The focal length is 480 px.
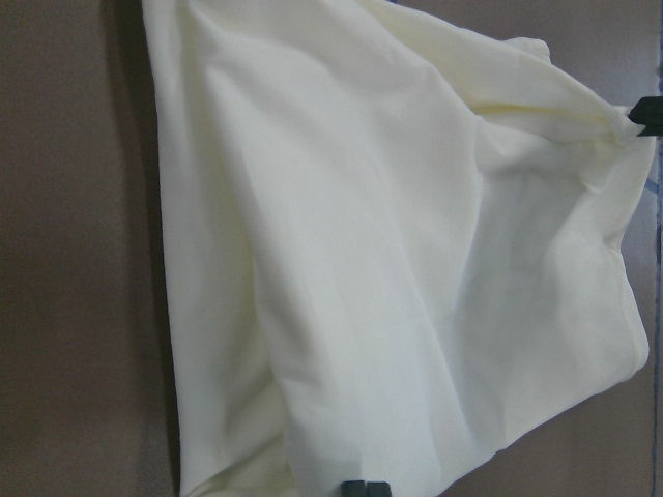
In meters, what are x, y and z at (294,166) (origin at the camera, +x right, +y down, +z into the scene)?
(-0.014, -0.033, 0.187)

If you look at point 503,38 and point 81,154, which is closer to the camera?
point 81,154

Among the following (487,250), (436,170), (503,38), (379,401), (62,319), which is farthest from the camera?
(503,38)

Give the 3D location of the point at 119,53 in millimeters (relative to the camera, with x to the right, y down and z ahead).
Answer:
(-73, -68, 165)

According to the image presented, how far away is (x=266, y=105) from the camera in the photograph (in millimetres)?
184

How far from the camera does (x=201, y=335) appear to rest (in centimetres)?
17.5

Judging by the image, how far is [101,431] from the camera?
0.16 meters

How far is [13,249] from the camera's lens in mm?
145

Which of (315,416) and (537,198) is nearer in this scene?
(315,416)

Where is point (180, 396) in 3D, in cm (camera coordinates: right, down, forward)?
(-5.4, 5.2, 17.2)

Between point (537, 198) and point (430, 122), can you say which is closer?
point (430, 122)

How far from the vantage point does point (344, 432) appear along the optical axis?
0.16 metres

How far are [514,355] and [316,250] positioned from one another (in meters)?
0.15

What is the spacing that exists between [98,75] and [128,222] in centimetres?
5.0

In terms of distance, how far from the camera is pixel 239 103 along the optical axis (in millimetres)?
177

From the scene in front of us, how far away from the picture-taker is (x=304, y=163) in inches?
7.51

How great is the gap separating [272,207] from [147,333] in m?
0.06

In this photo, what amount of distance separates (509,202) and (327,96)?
0.425 feet

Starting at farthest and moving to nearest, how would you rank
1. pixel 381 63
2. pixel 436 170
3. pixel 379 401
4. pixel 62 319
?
pixel 436 170 > pixel 381 63 > pixel 379 401 > pixel 62 319

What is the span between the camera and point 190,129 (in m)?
0.17

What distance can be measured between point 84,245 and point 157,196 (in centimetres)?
3.0

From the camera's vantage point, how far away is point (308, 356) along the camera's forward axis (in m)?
0.16

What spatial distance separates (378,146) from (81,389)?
0.505ft
